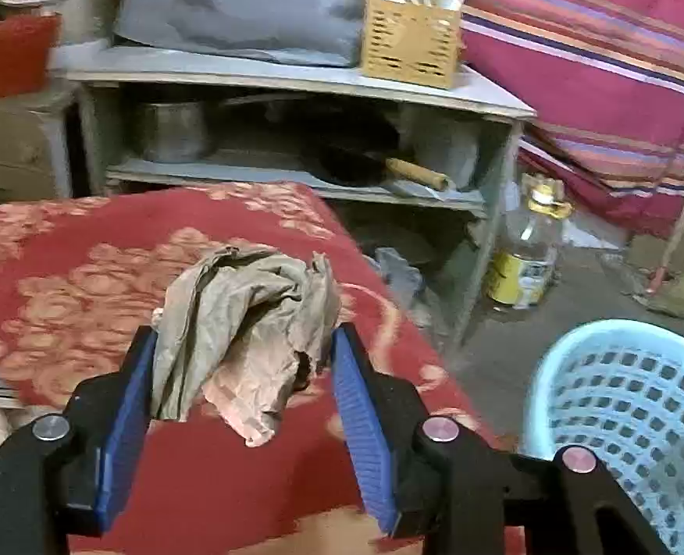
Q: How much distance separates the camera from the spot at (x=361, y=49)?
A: About 74.8 cm.
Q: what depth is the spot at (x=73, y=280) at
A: About 32.4 cm.
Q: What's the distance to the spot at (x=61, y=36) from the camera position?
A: About 73.9 cm.
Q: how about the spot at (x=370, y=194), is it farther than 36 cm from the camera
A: Yep.
